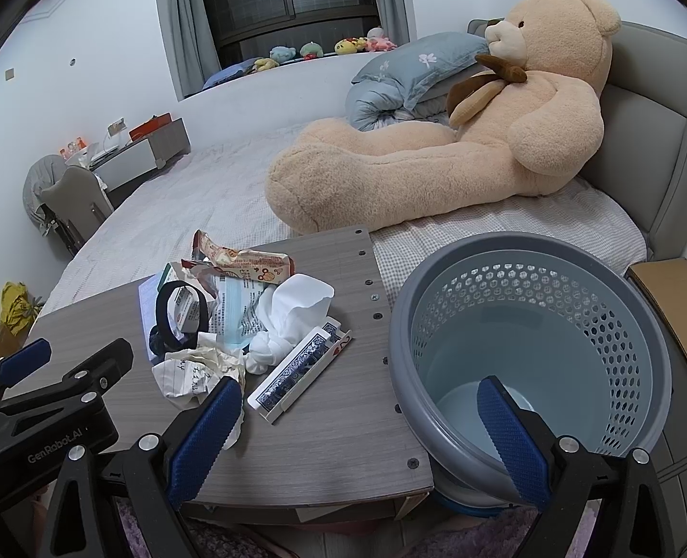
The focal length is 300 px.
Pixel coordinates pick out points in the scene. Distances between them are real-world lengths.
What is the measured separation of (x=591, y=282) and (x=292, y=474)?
1.118 ft

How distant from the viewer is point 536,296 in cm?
30.1

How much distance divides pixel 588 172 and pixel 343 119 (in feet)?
4.092

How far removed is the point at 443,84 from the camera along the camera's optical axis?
2.833 feet

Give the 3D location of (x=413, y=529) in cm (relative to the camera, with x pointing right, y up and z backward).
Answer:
(16.4, -61.1, -51.5)

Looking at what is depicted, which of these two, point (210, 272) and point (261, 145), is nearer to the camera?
point (210, 272)

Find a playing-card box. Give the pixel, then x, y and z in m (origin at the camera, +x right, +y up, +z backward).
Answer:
[300,376], at (-0.033, -0.073, -0.214)

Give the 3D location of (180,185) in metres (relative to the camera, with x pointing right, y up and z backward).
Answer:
(-0.697, 0.414, -1.086)

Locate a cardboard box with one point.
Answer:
[684,322]

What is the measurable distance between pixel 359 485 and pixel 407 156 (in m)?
0.530

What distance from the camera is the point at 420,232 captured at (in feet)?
1.742

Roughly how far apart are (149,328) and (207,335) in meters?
0.100

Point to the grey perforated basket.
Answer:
[598,314]

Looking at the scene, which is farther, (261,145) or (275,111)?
(275,111)

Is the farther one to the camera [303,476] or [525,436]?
[303,476]

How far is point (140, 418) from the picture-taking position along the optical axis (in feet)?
0.691

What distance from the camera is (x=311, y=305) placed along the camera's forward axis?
0.247 meters

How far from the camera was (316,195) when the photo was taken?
1.433ft

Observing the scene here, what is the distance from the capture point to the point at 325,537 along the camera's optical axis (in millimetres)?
531

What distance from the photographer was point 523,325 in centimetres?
32.9
